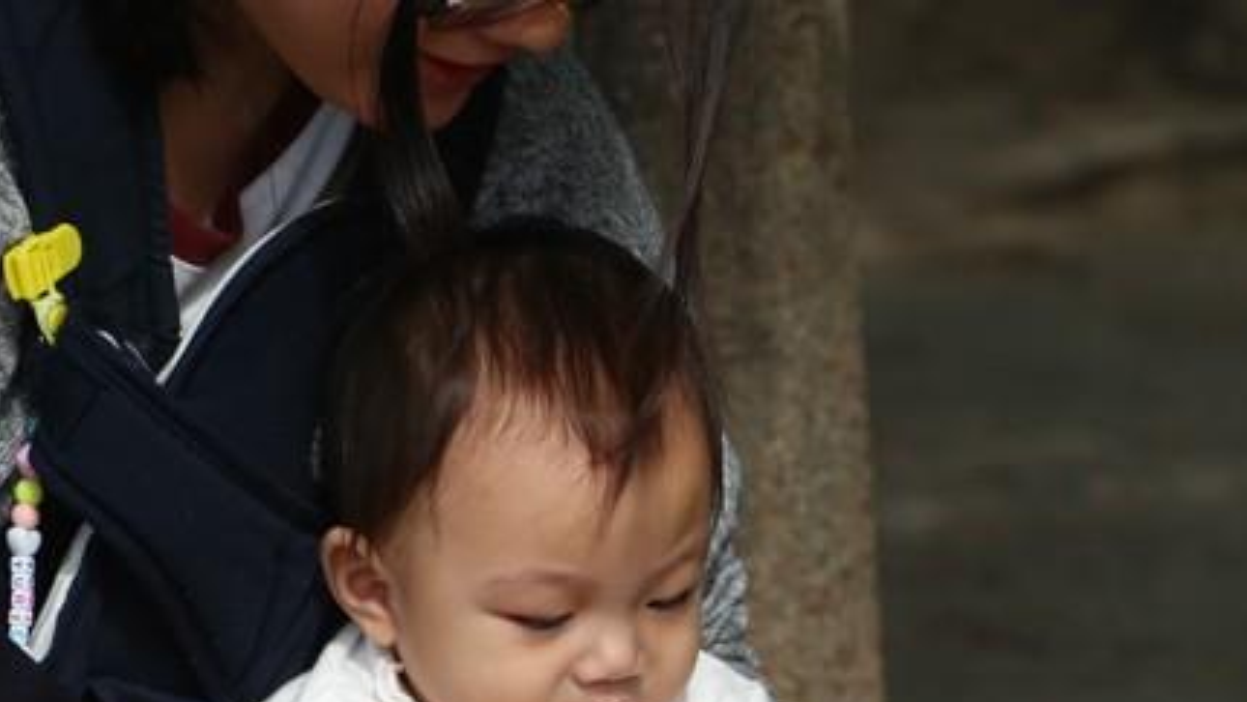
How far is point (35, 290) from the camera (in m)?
5.039
